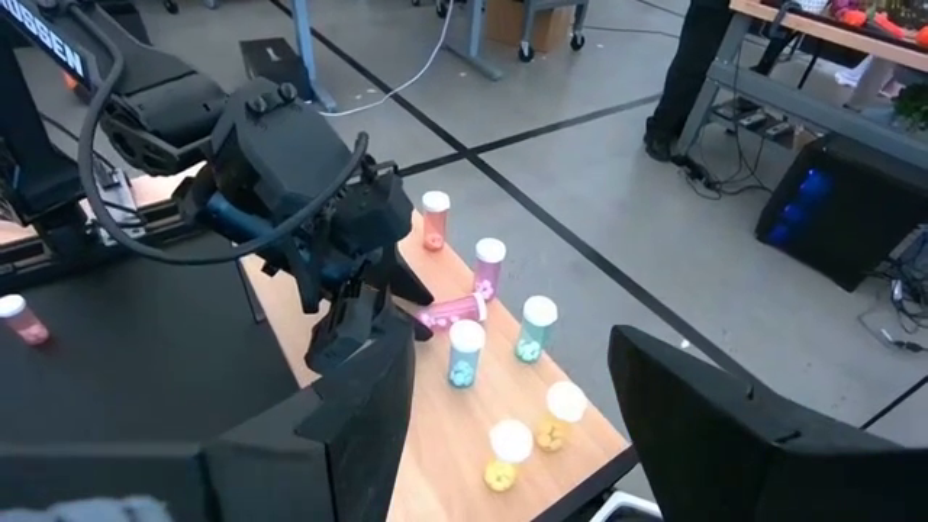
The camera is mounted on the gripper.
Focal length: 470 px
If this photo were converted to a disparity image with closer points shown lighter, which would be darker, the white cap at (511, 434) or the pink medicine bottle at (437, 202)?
the pink medicine bottle

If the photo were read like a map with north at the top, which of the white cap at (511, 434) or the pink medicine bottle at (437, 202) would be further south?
the white cap

